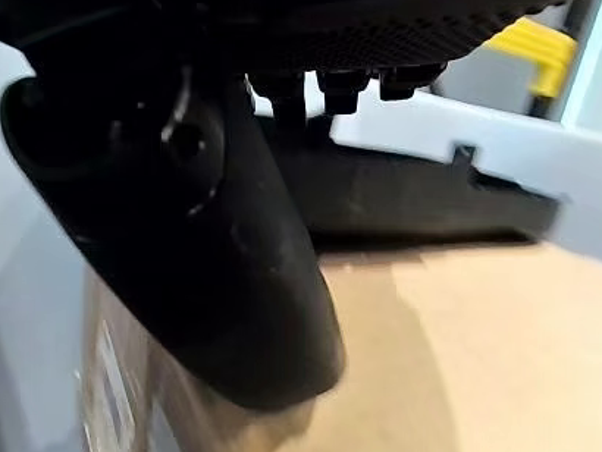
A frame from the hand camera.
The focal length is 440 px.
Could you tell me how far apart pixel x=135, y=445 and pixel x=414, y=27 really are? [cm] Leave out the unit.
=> 13.2
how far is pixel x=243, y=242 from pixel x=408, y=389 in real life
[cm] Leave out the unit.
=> 7.0
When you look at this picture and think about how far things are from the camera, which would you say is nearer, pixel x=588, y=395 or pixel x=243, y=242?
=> pixel x=243, y=242
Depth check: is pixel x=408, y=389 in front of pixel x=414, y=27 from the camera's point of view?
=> nope
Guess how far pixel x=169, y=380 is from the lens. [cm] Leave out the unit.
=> 10.6
